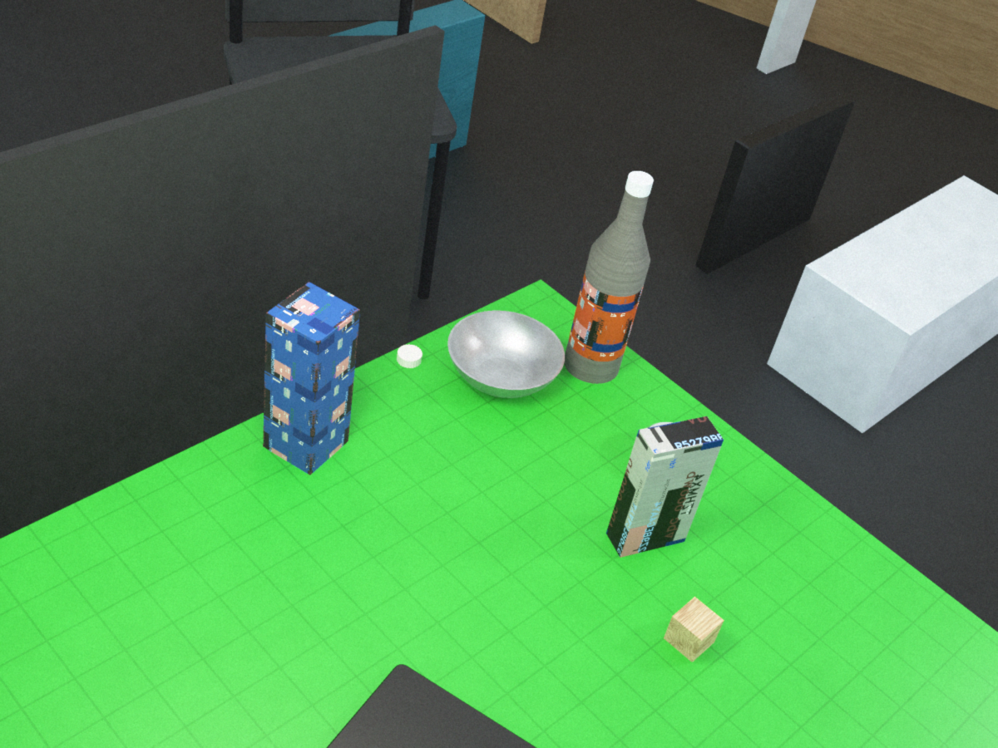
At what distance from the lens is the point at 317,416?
1.385 metres

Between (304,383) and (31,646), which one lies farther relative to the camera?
(304,383)

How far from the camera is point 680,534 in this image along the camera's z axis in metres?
1.437

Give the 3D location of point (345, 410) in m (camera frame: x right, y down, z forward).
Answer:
(-0.180, 0.043, 1.444)

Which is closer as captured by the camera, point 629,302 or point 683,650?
point 683,650

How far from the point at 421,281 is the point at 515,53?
127.0 cm

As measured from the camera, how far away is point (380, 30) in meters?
2.996

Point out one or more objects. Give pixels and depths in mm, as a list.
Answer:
- box [663,485]: 1351 mm
- bottle [610,290]: 1529 mm

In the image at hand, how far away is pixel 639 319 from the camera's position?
2.952m

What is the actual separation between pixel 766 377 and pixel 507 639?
1686 mm

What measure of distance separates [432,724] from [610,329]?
576 mm

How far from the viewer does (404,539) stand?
1.394 m

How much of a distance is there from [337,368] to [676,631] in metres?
0.469

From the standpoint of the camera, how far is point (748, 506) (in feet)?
4.955

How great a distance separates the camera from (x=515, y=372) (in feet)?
5.320

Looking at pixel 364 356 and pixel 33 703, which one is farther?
pixel 364 356

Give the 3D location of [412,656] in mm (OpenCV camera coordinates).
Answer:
(-90, 295, 1282)

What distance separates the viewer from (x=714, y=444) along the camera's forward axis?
4.378ft
